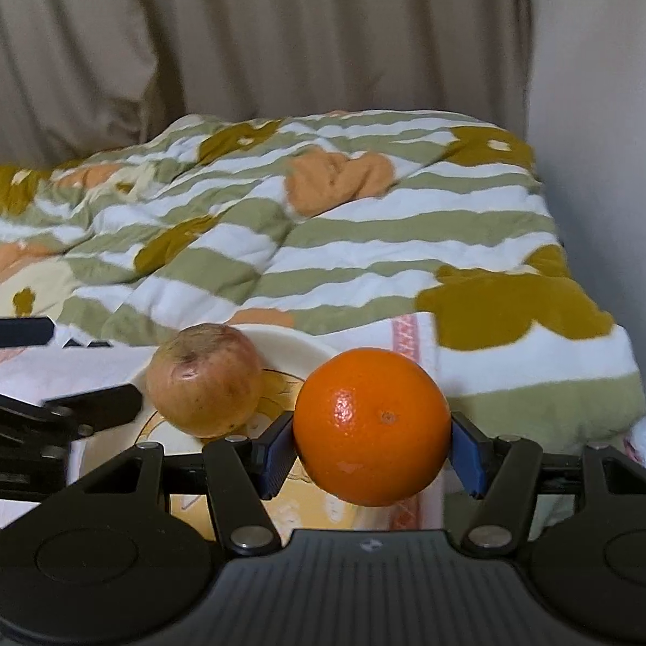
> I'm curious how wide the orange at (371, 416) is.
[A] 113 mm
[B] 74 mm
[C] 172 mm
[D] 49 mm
[D]
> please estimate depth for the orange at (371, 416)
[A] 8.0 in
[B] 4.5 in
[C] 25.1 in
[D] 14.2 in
[B]
